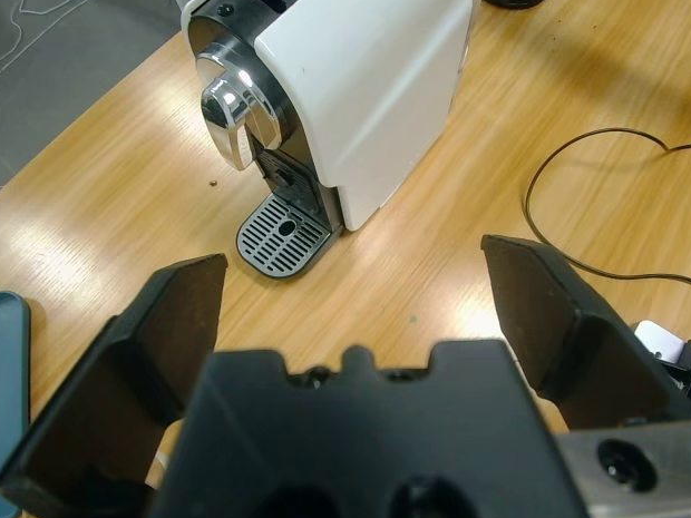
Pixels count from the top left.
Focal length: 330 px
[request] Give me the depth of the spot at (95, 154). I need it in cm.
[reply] Approximately 44.2cm
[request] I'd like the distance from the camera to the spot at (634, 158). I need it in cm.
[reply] Approximately 36.2cm
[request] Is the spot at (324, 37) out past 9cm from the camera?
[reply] Yes
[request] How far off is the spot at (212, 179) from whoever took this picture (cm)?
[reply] Approximately 40.9cm
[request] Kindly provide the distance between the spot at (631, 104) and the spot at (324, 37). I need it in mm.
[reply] Approximately 415mm
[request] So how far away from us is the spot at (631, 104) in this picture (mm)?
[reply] Approximately 390mm
